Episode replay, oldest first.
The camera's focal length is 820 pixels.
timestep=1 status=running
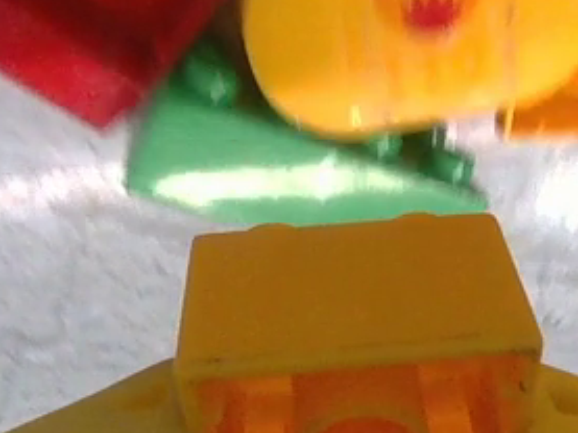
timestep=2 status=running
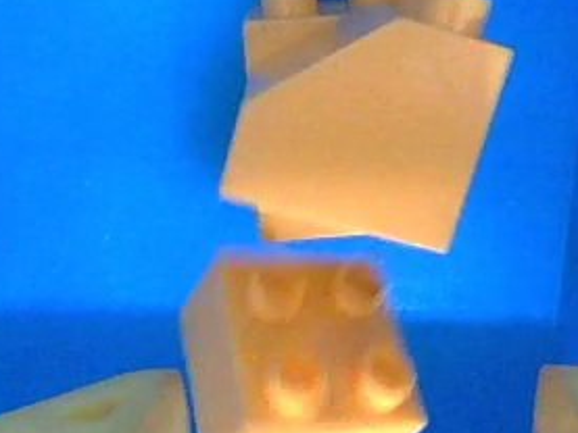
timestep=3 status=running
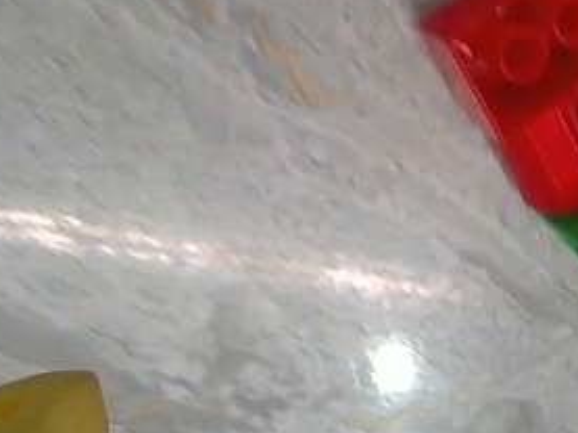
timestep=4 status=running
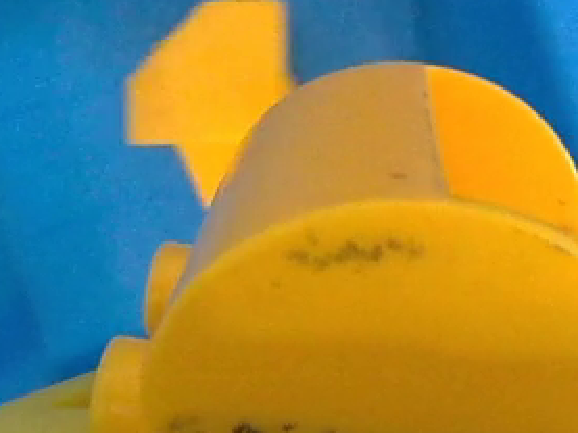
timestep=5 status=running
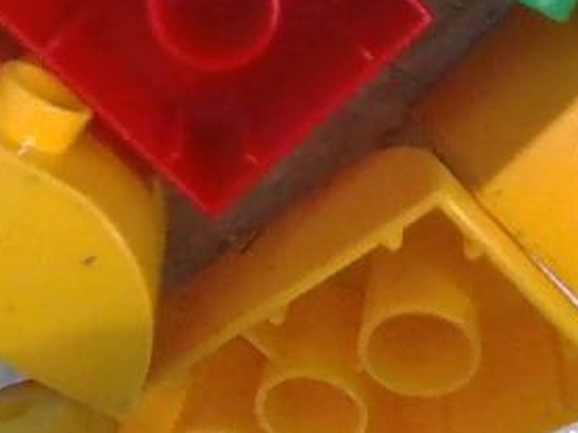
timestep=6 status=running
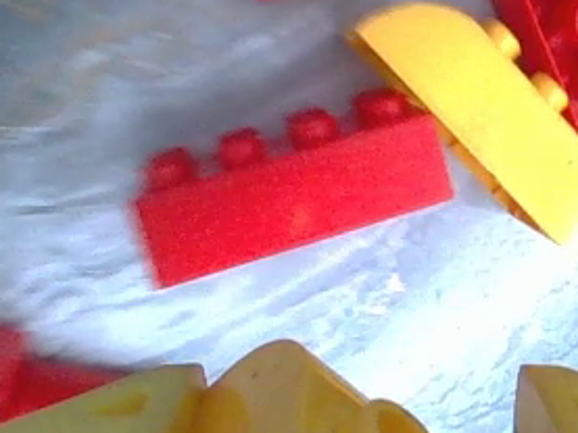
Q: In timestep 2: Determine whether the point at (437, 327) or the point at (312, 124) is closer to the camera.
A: point at (312, 124)
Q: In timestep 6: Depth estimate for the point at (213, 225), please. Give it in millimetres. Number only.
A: 166
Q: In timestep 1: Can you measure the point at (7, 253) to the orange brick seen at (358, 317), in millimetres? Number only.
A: 121
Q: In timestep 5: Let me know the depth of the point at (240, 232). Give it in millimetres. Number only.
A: 113
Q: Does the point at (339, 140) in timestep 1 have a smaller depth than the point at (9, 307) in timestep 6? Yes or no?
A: yes
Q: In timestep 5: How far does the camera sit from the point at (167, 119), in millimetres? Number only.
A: 88
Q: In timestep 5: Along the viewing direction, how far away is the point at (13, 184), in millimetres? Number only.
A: 76
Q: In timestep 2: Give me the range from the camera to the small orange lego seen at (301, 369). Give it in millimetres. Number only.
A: 97
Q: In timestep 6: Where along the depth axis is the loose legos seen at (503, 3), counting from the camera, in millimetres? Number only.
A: 180
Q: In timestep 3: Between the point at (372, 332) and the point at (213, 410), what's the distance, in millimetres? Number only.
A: 49
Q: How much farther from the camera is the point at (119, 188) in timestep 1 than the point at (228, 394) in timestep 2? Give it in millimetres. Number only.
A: 71
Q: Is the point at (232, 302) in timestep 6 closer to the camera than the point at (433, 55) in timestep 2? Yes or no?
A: no
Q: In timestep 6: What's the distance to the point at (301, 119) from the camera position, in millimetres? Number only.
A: 171
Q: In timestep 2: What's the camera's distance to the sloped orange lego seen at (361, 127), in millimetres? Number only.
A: 105
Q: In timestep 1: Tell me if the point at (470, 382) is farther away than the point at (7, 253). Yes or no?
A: no
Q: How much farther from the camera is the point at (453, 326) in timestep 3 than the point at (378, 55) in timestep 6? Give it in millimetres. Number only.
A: 83
